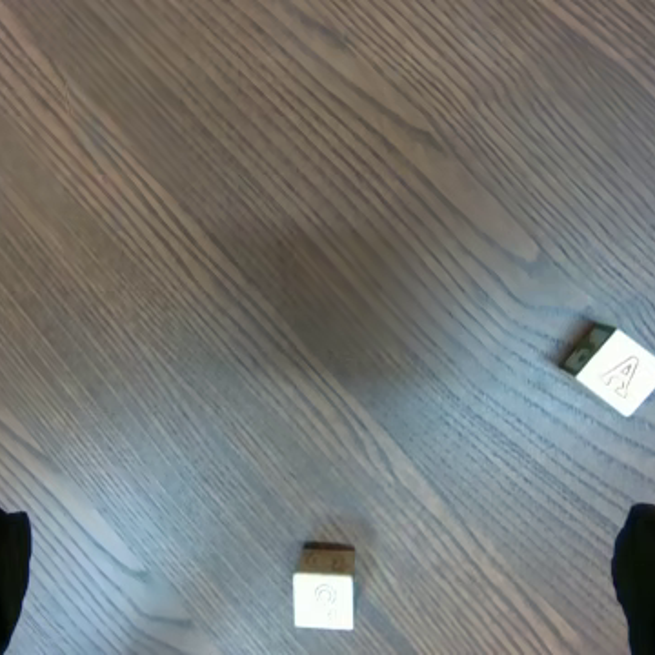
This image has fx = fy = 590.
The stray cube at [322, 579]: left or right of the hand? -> Right, judging by the image.
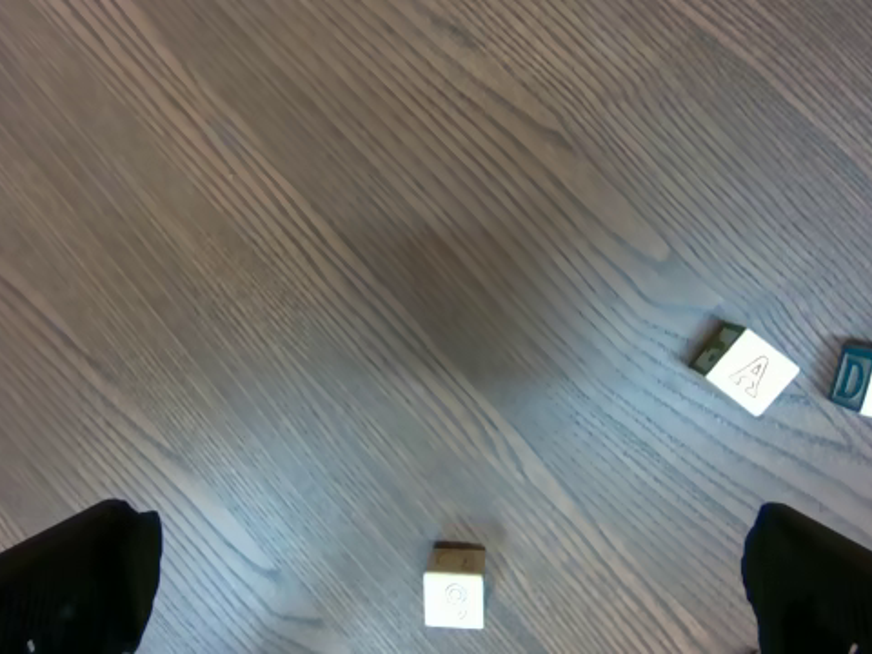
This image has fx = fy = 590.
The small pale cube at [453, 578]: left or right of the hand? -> Right, judging by the image.
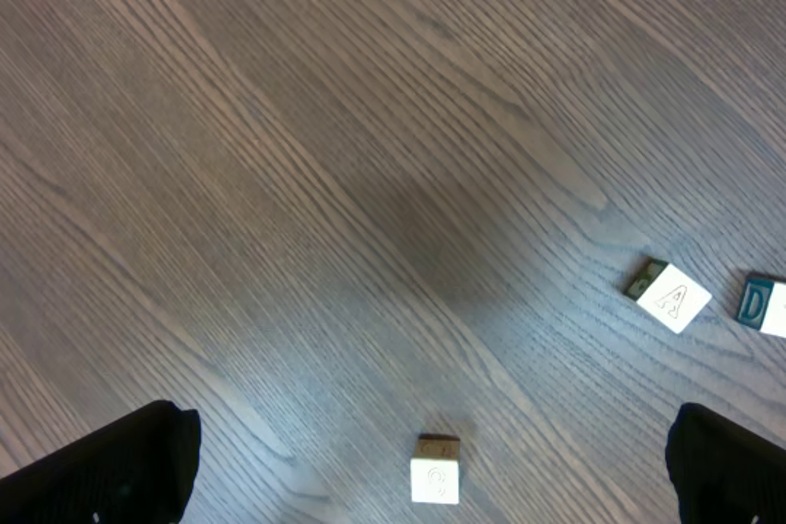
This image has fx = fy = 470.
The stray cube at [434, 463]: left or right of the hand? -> Right, judging by the image.
